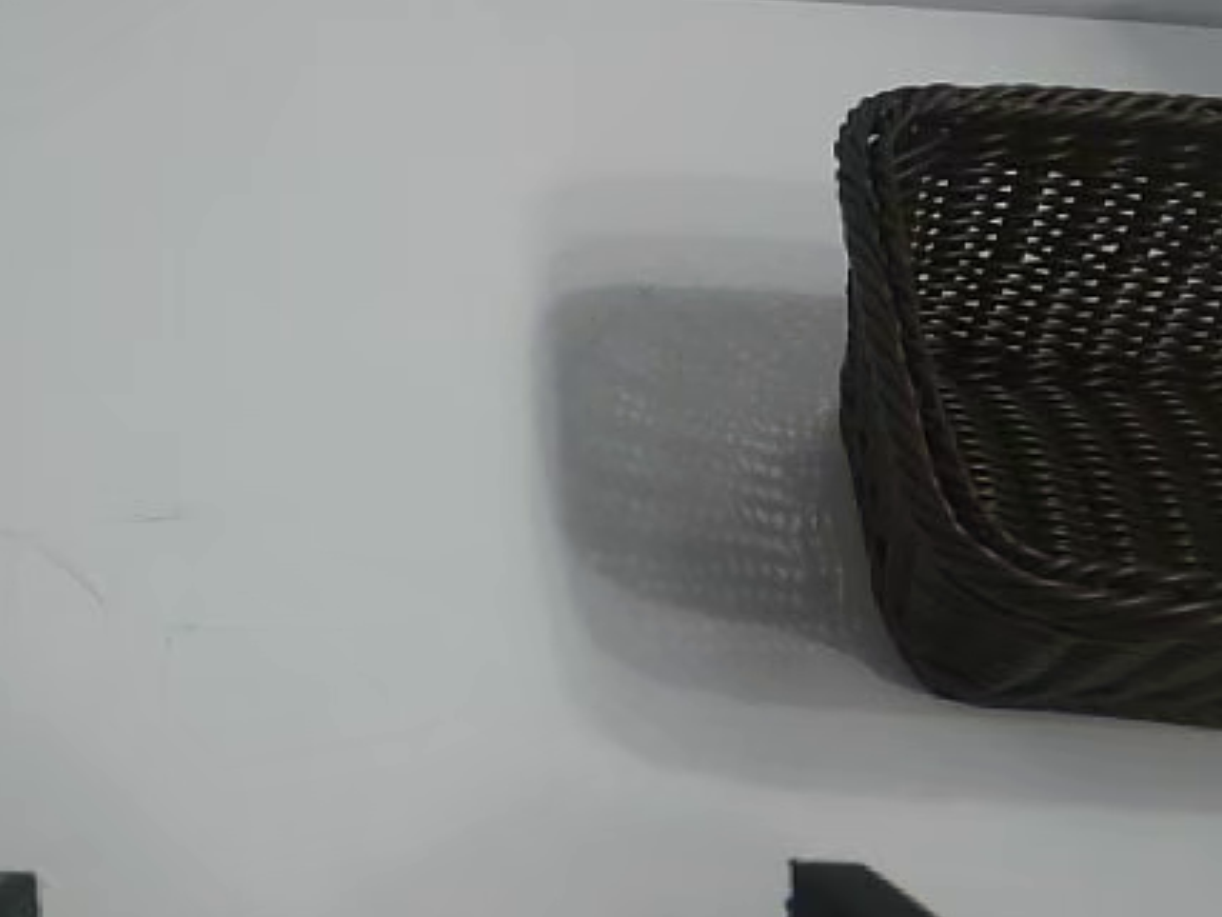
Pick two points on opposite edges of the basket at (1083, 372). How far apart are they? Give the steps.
Actual span ~ 19.4 cm
Edge pixels: (1079, 89), (1079, 709)
Span in the image = 709 - 89 = 620 px
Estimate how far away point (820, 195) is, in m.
0.583
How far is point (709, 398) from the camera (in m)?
0.509
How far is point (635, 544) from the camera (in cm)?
46.6
